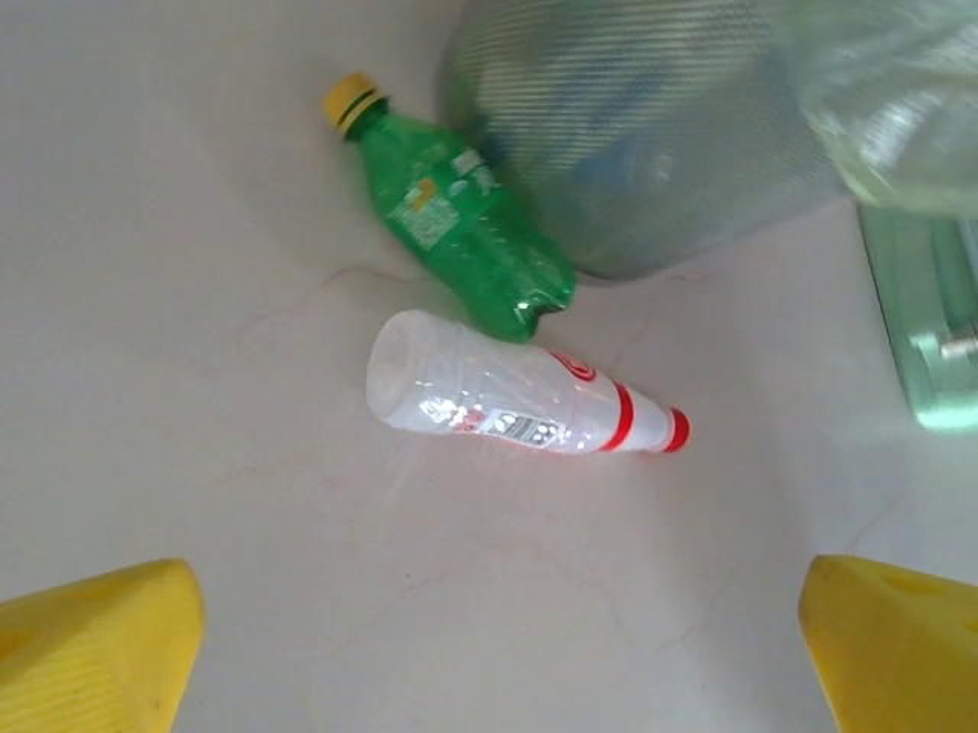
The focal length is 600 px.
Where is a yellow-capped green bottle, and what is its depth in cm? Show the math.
Location: (451, 206)
Edge pixels: (339, 81), (546, 313)
Apparent span = √((546 − 339)² + (313 − 81)²) = 311 px
Real span ≈ 15.8 cm
Distance from the camera = focal length × real span / apparent span = 600 × 15.8 / 311 = 30.5 cm
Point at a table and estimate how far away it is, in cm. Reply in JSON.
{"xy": [229, 504], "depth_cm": 26.5}
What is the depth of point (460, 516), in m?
0.318
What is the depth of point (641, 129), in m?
0.258
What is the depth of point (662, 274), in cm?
43.8
